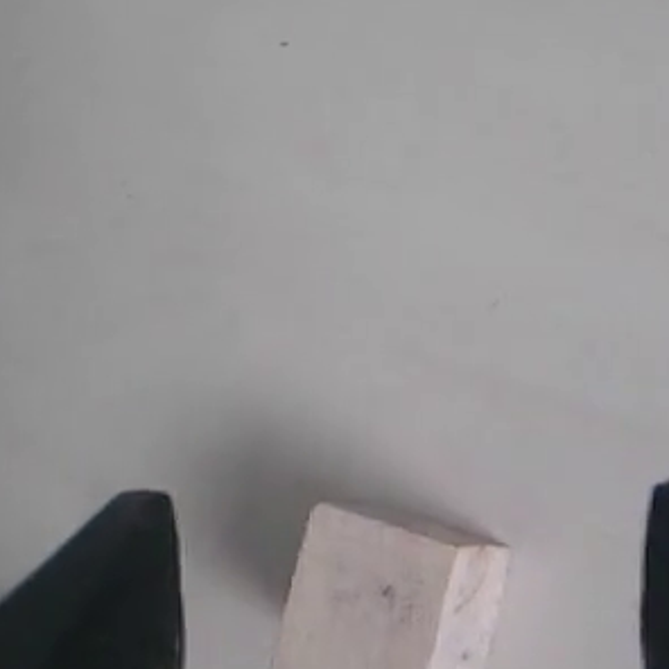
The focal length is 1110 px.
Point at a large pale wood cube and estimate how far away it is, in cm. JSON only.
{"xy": [394, 602], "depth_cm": 25.3}
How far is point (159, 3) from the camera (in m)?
0.387
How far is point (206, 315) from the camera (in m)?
0.344
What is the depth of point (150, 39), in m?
0.384
